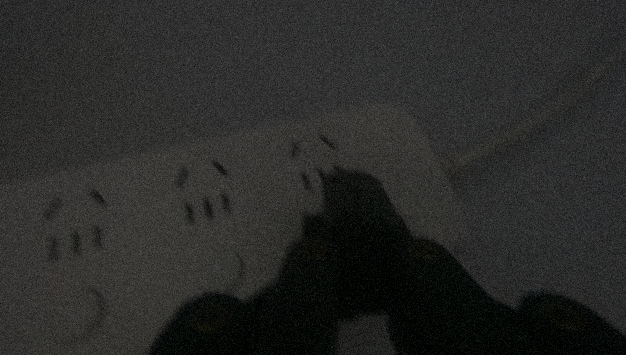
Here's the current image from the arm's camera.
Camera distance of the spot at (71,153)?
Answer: 152 mm
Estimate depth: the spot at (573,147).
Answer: 178 mm
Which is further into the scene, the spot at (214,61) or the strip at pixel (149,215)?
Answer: the spot at (214,61)
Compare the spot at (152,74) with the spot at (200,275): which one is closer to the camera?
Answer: the spot at (200,275)
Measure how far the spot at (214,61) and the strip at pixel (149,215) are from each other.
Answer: 106 mm
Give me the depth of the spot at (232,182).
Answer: 124 mm
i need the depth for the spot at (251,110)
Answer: 171 mm
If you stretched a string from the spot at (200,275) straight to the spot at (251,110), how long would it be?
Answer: 95 mm
